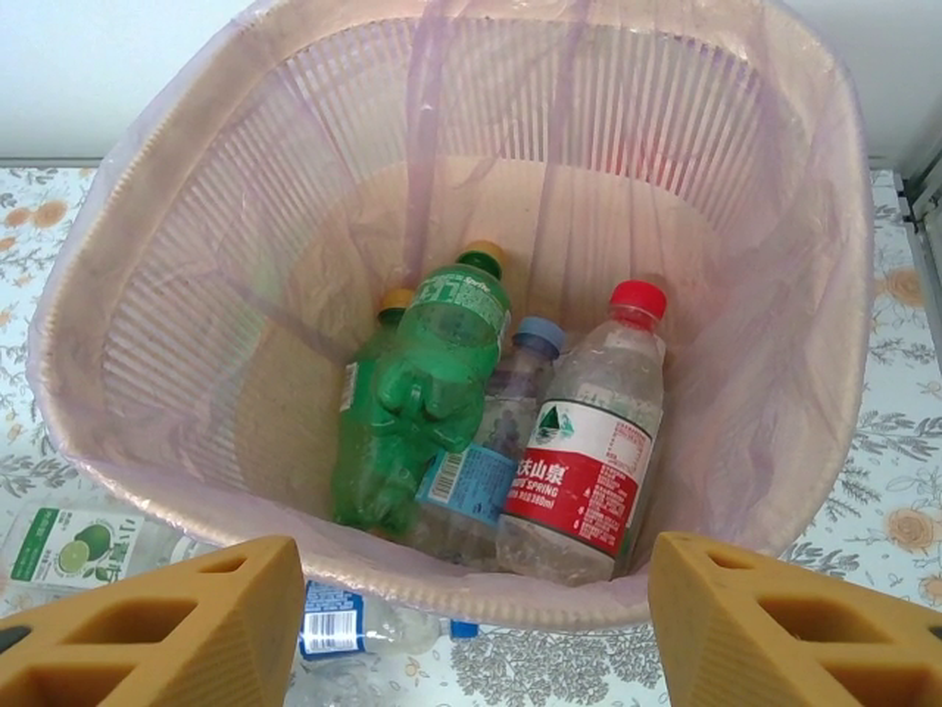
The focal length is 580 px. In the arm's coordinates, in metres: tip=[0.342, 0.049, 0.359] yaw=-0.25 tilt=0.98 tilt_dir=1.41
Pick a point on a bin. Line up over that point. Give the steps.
Bin: at (668, 140)
Going straight down, the gripper lands at: (502, 598)
Offset right in the image ≈ 0.084 m
Offset up in the image ≈ 0.216 m
Image right, in the arm's axes = (cos(yaw), sin(yaw)) = (cos(-0.25), sin(-0.25)) = (0.969, -0.247)
Image up, in the arm's axes = (-sin(yaw), cos(yaw)) = (0.247, 0.969)
Move = offset right · image right + offset up · image up = 0.084 · (0.969, -0.247) + 0.216 · (0.247, 0.969) = (0.135, 0.189) m
New position = tip + move = (0.342, 0.049) + (0.135, 0.189) = (0.477, 0.238) m
Length of the move = √(0.135² + 0.189²) = 0.232 m
Lined up already (within 0.02 m)? 0.232 ≥ 0.02, so no
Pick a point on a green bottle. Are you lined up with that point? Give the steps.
Green bottle: at (436, 368)
Going straight down, the gripper lands at: (502, 598)
Offset right in the image ≈ -0.042 m
Offset up in the image ≈ 0.127 m
Image right, in the arm's axes = (cos(yaw), sin(yaw)) = (cos(-0.25), sin(-0.25)) = (0.969, -0.247)
Image up, in the arm's axes = (-sin(yaw), cos(yaw)) = (0.247, 0.969)
Move = offset right · image right + offset up · image up = -0.042 · (0.969, -0.247) + 0.127 · (0.247, 0.969) = (-0.009, 0.133) m
New position = tip + move = (0.342, 0.049) + (-0.009, 0.133) = (0.333, 0.182) m
Length of the move = √((-0.009)² + 0.133²) = 0.133 m
Lined up (within 0.02 m)? 0.133 ≥ 0.02, so no
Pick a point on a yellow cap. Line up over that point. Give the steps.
Yellow cap: at (393, 301)
Going straight down, the gripper lands at: (502, 598)
Offset right in the image ≈ -0.086 m
Offset up in the image ≈ 0.215 m
Image right, in the arm's axes = (cos(yaw), sin(yaw)) = (cos(-0.25), sin(-0.25)) = (0.969, -0.247)
Image up, in the arm's axes = (-sin(yaw), cos(yaw)) = (0.247, 0.969)
Move = offset right · image right + offset up · image up = -0.086 · (0.969, -0.247) + 0.215 · (0.247, 0.969) = (-0.030, 0.230) m
New position = tip + move = (0.342, 0.049) + (-0.030, 0.230) = (0.312, 0.279) m
Length of the move = √((-0.030)² + 0.230²) = 0.232 m
Lined up already (within 0.02 m)? 0.232 ≥ 0.02, so no
